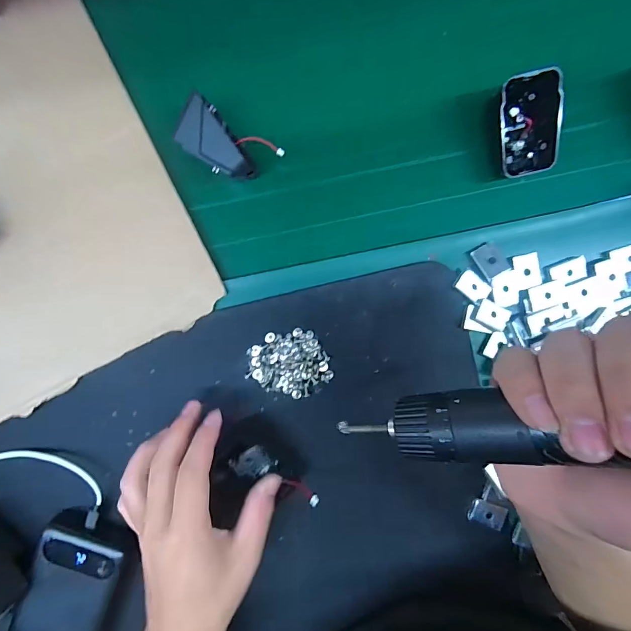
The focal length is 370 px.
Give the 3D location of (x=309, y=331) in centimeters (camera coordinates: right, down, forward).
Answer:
(-0.6, 1.4, 30.7)

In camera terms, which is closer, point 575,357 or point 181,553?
point 575,357

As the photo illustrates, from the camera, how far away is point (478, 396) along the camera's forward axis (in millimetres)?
174

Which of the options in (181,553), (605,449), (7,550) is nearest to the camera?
(605,449)

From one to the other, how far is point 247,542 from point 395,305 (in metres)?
0.210

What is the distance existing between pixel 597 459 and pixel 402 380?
0.604 ft

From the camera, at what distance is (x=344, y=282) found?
307 millimetres

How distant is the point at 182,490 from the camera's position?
0.232 m

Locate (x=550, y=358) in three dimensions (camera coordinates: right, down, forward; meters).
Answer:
(0.092, 0.017, 0.153)

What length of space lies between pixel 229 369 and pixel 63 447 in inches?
6.20

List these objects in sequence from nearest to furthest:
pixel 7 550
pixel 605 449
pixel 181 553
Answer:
pixel 605 449 < pixel 181 553 < pixel 7 550

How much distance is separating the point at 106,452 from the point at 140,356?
0.090 metres

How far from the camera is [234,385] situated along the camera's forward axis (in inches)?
11.98

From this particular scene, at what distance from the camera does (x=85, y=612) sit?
278 millimetres

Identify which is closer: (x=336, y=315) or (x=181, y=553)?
(x=181, y=553)

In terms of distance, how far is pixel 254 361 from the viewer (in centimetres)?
30.3

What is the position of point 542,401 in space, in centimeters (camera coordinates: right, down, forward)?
(8.5, 3.3, 14.5)

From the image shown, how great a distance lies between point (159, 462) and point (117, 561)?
4.50 inches

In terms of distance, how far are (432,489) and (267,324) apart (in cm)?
20.8

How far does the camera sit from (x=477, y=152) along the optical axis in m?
0.333

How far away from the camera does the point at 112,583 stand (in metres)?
0.281

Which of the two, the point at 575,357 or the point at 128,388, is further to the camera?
the point at 128,388

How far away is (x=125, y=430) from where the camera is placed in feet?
0.992
